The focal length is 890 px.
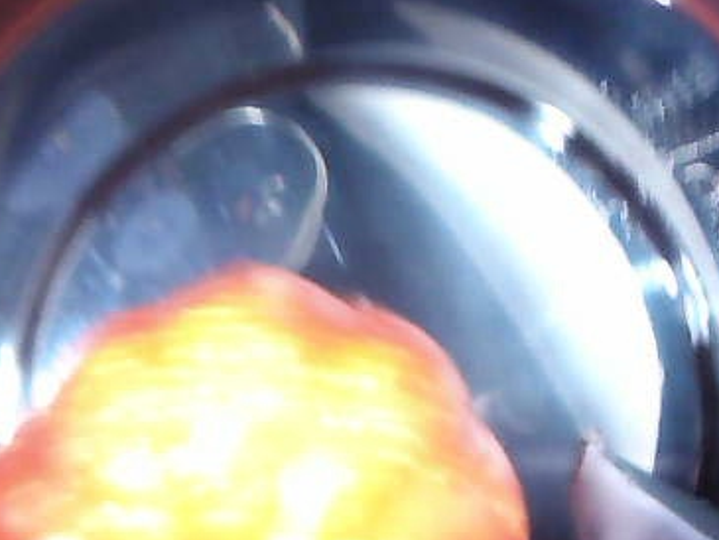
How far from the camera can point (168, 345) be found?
0.354 ft

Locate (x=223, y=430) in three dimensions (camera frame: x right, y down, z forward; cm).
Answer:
(-1.6, 1.9, 10.3)

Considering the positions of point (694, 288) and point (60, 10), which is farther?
point (694, 288)

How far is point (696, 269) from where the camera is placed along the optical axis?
6.42 inches

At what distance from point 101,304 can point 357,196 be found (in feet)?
0.166

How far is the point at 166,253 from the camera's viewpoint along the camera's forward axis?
0.158 metres

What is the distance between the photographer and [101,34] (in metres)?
0.147

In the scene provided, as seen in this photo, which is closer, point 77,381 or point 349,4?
point 77,381

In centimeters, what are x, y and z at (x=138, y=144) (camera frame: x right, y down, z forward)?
(-4.0, -2.3, 15.8)

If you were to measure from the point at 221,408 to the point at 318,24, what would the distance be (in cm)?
7.9

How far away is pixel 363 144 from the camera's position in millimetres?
162

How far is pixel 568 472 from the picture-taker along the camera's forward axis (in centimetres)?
12.8

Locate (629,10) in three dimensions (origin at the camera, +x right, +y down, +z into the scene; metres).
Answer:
(0.042, -0.041, 0.147)

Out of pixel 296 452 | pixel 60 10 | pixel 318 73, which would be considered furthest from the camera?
pixel 318 73

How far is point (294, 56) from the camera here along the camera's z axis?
0.159 metres

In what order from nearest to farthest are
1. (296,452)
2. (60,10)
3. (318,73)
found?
1. (296,452)
2. (60,10)
3. (318,73)

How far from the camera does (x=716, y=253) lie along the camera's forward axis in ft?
0.529

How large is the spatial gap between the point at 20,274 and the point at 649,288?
11.1cm

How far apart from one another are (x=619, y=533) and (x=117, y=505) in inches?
2.44

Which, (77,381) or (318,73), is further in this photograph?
(318,73)

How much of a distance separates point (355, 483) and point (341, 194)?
0.236ft

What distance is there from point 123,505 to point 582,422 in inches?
3.65

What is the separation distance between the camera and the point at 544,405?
164mm
